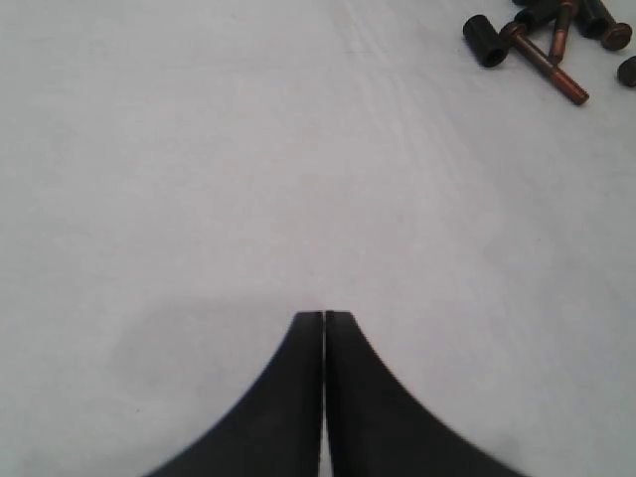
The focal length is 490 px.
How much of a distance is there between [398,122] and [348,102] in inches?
1.29

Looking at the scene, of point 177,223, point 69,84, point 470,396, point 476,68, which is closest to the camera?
point 470,396

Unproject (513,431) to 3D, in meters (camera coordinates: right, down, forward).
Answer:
(0.079, 0.087, 0.200)

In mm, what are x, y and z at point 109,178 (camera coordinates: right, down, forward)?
(-106, -20, 251)

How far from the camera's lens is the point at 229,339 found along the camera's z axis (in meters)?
0.21

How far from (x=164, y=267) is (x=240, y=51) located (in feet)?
0.53

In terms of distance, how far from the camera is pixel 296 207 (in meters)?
0.25

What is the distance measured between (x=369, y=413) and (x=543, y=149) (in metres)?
0.26

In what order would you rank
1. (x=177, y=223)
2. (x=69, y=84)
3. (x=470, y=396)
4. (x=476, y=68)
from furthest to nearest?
(x=476, y=68) > (x=69, y=84) > (x=177, y=223) > (x=470, y=396)

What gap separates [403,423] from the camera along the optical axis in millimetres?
71

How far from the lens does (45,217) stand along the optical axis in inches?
9.22

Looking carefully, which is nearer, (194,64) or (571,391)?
(571,391)

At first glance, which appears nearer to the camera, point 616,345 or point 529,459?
point 529,459

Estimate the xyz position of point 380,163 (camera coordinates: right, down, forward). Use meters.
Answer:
(0.034, -0.030, 0.273)

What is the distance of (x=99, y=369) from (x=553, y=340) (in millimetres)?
196

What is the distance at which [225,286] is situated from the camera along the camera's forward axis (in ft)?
0.73

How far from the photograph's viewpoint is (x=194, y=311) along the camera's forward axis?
0.21 m

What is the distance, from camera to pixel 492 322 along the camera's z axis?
0.744ft

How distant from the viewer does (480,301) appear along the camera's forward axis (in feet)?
0.76

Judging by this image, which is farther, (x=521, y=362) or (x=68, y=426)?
(x=521, y=362)

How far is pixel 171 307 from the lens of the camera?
0.21 metres

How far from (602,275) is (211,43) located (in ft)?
0.87

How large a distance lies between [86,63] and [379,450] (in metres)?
0.30
